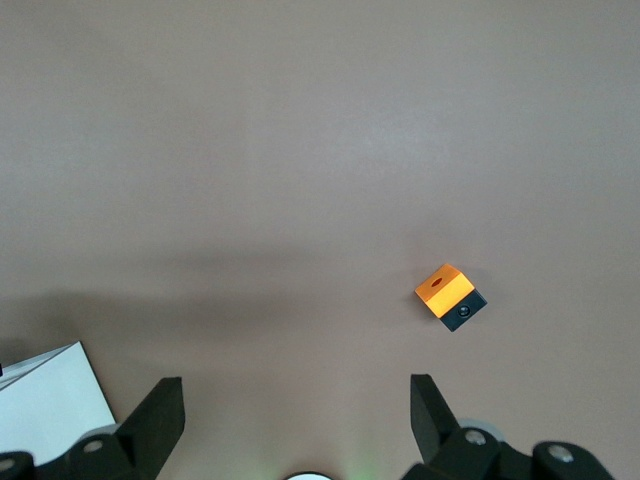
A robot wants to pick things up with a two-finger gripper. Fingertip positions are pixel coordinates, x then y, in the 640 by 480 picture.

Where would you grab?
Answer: [[428, 315], [472, 279]]

